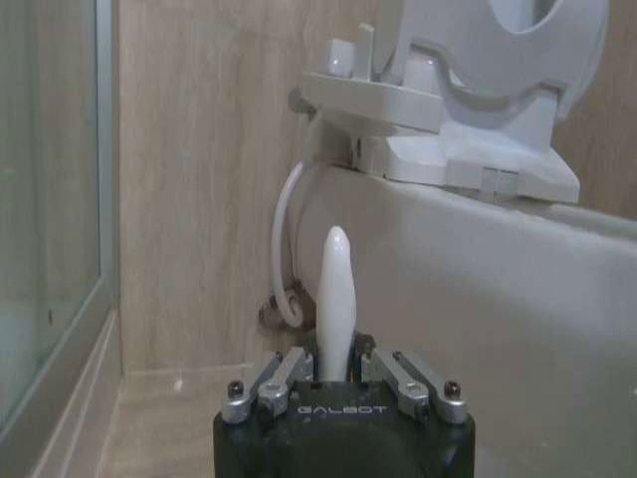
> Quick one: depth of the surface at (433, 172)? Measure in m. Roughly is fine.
The camera is separated from the surface at (433, 172) by 0.43 m.
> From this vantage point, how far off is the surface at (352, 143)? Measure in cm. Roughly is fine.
The range from the camera to the surface at (352, 143) is 52 cm.
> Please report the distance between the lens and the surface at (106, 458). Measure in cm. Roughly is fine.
The surface at (106, 458) is at a depth of 57 cm.
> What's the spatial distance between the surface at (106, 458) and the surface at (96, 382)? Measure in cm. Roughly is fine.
A straight line from the surface at (106, 458) to the surface at (96, 382) would be 13 cm long.
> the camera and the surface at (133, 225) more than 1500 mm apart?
no
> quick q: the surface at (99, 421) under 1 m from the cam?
yes
